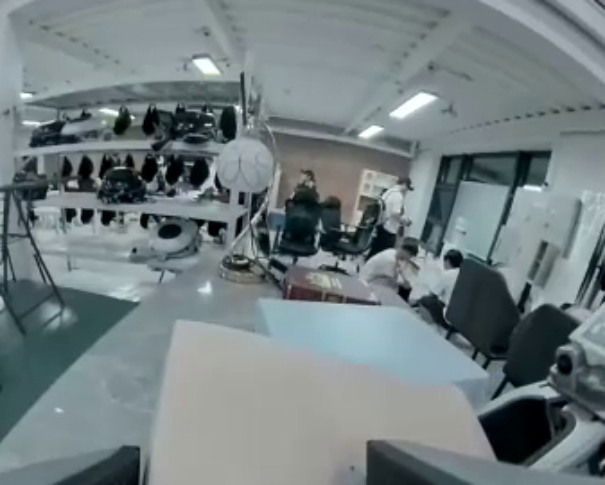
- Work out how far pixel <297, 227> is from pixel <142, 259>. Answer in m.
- Approx. 2.930 meters
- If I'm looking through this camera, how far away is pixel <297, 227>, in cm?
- Approx. 446.2 centimeters
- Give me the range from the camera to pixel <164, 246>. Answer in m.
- Approx. 1.807 meters
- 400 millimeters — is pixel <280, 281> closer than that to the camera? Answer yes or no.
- No
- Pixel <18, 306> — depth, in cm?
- Approx. 134.1 centimeters
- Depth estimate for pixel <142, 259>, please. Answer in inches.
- Approx. 68.9 inches
